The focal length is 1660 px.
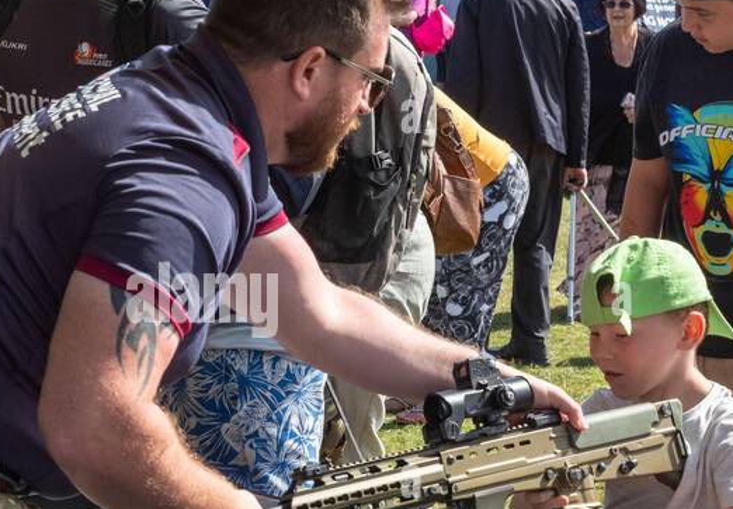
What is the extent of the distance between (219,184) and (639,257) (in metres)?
1.24

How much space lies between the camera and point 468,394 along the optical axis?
7.51 ft

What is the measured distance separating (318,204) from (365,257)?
0.16m

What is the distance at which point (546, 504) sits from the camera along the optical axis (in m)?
2.44

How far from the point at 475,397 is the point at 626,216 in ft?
5.65

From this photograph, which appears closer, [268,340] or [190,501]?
[190,501]

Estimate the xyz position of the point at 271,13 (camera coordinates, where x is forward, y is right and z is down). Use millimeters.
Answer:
(2082, -119, -299)

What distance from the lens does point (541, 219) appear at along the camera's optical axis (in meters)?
7.97

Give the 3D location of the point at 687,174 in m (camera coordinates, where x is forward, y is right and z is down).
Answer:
(3.76, 0.70, -0.17)

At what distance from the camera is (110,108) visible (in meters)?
1.97

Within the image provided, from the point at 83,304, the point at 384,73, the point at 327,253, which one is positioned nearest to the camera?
the point at 83,304

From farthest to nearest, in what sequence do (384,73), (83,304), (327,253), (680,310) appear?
(327,253) → (680,310) → (384,73) → (83,304)

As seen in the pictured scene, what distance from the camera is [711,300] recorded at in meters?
3.14

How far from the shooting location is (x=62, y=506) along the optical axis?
3126 millimetres

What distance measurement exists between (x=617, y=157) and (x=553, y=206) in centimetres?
84

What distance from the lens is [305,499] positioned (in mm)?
2090

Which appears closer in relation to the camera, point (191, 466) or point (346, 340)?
point (191, 466)

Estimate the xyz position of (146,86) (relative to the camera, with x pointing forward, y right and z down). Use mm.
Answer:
(2023, -268, -205)

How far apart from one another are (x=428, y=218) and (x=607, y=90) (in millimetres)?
5063

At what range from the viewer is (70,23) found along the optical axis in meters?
3.74

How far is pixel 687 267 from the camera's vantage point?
9.92 feet

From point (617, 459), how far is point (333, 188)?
4.01 feet

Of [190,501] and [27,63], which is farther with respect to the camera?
[27,63]
